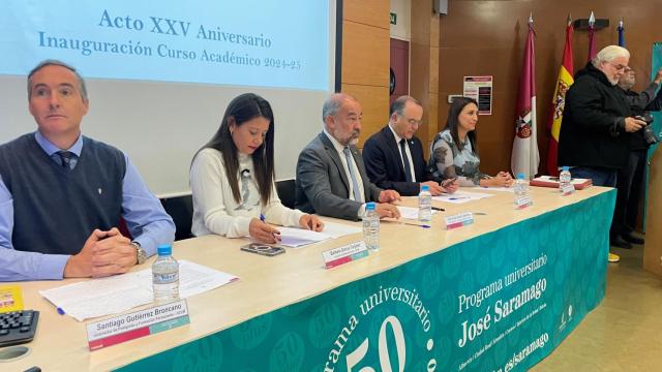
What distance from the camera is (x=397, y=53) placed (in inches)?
213

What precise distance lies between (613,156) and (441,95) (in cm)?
221

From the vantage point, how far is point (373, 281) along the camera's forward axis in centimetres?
147

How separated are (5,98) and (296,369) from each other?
180cm

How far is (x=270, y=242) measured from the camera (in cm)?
182

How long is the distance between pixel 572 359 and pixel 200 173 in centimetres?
192

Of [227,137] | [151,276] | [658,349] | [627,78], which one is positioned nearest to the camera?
[151,276]

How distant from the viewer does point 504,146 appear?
5.54 m

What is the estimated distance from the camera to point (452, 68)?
5.57 meters

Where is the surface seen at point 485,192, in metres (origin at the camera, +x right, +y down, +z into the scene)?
(0.93, 0.04, 3.12)

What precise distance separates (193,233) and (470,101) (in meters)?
2.14

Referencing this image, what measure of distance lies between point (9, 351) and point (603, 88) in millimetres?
3927

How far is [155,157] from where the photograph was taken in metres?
2.74

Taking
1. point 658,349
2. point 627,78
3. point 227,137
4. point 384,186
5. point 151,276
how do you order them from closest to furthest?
point 151,276
point 227,137
point 658,349
point 384,186
point 627,78

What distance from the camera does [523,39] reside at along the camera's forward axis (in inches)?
212

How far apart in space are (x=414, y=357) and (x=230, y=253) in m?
0.67

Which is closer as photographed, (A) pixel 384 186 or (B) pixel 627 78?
(A) pixel 384 186

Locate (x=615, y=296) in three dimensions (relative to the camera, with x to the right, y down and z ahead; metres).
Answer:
(1.85, 0.71, 3.35)

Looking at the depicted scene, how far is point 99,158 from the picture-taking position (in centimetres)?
176

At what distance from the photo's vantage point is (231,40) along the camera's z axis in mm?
2938

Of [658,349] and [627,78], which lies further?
[627,78]

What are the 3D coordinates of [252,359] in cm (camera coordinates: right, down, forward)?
(-17, 38, 114)

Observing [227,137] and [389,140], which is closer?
[227,137]
